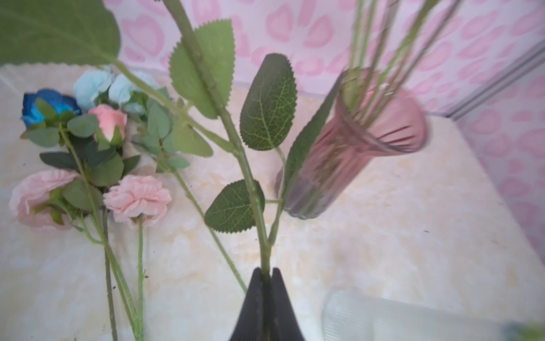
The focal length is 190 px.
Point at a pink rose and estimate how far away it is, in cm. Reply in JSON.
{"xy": [140, 195], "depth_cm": 25.8}
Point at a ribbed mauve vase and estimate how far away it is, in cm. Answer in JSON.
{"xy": [347, 146], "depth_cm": 19.2}
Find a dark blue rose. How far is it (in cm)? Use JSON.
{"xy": [63, 103], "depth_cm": 28.0}
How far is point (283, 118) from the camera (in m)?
0.098
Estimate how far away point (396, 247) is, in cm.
36.0
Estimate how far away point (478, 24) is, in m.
0.413
